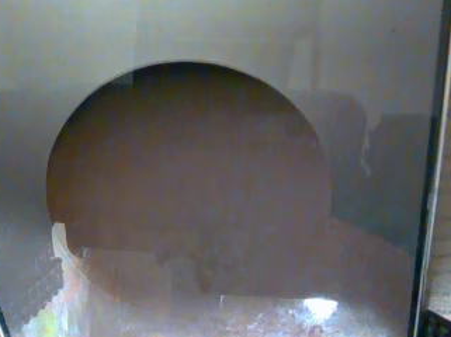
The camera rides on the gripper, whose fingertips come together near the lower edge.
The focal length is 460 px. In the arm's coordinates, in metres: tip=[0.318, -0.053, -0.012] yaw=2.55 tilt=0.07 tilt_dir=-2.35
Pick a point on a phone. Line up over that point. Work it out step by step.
Phone: pixel (179, 73)
Going straight down, the gripper lands at: (180, 334)
Offset right in the image: about -0.001 m
Offset up in the image: about 0.055 m
Image right, in the arm's axes = (cos(yaw), sin(yaw)) = (cos(2.55), sin(2.55)) = (-0.830, 0.558)
Image up, in the arm's axes = (-sin(yaw), cos(yaw)) = (-0.558, -0.830)
Move = offset right * image right + offset up * image up = -0.001 * (-0.830, 0.558) + 0.055 * (-0.558, -0.830) = (-0.030, -0.046) m
Goal = tip + move = (0.318, -0.053) + (-0.030, -0.046) = (0.288, -0.099) m
Length of the move = sqrt((-0.030)^2 + (-0.046)^2) = 0.055 m
Lined up already (within 0.02 m)? 0.055 >= 0.02, so no
